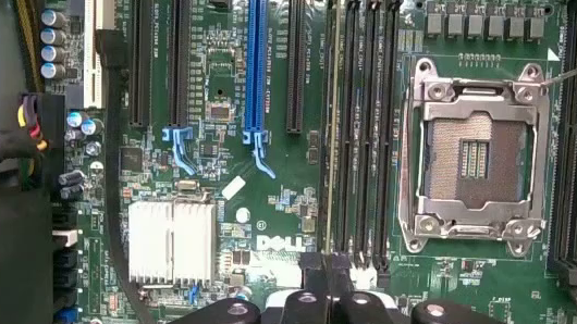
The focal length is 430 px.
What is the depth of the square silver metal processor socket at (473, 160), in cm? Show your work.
Physical span ≈ 8.4 cm
Edge pixels: (470, 238), (477, 80)
Apparent span = √((477 − 470)² + (238 − 80)²) = 158 px
Distance = focal length × physical span / apparent span = 430 × 8.4 / 158 = 22.9 cm
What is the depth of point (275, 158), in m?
0.23
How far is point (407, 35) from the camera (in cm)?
22.6
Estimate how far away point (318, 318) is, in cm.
9.8
